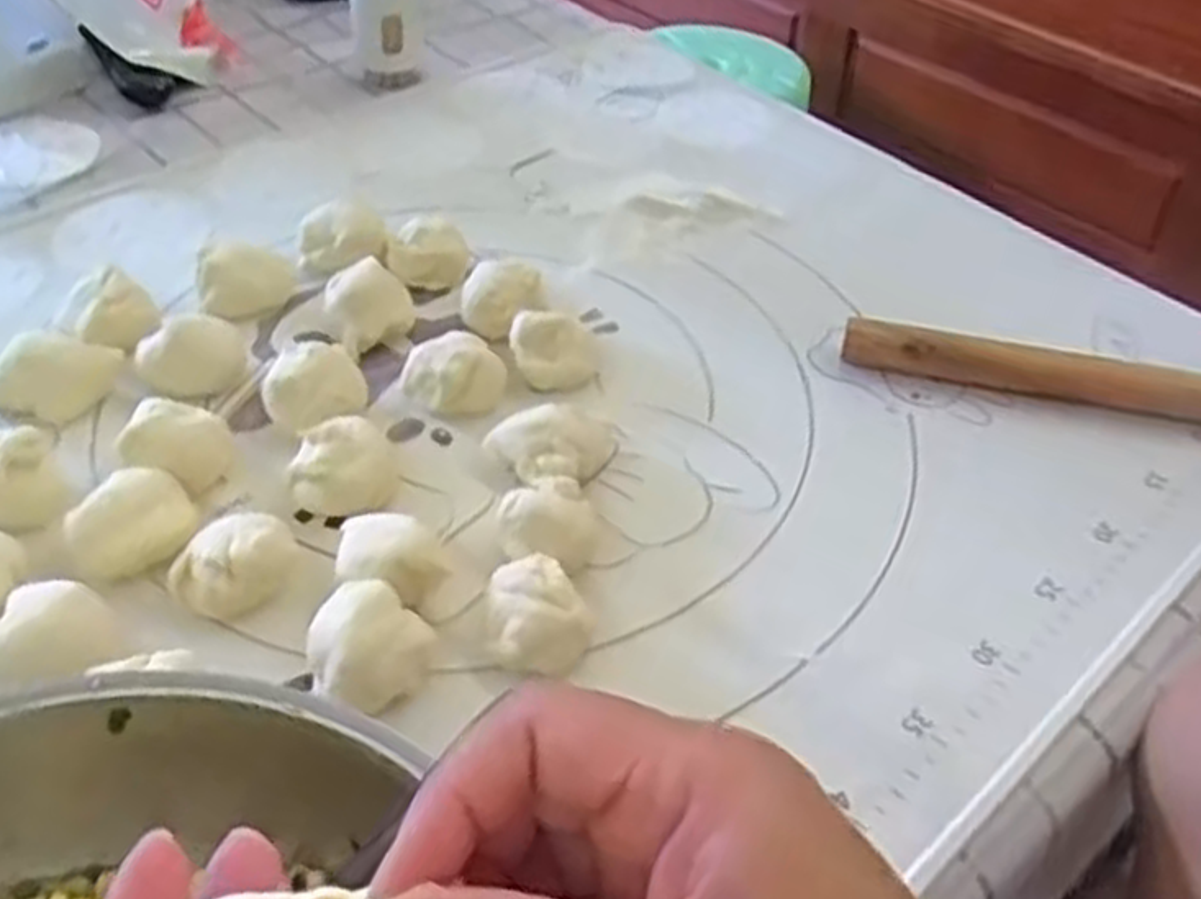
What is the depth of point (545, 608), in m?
0.444
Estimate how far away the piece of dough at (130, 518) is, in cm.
48.8
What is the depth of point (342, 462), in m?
0.496
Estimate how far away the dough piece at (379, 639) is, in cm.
43.3
